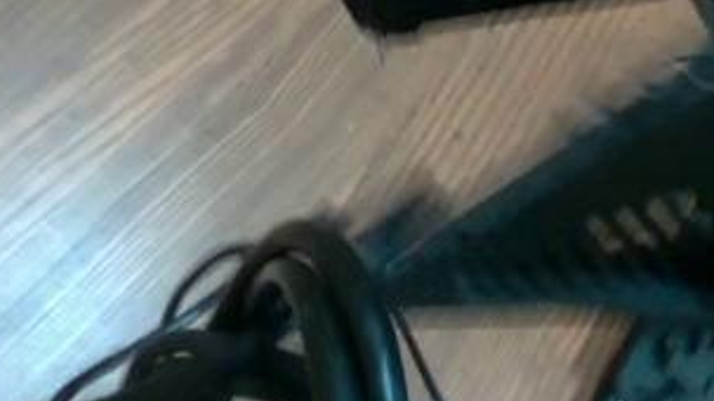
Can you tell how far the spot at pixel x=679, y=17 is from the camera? 620 mm
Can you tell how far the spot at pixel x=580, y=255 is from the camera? 130 mm
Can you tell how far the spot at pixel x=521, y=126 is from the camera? 532 mm
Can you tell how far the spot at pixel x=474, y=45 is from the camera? 541 mm
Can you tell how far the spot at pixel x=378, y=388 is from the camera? 86 mm
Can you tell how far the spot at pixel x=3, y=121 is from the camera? 421 mm
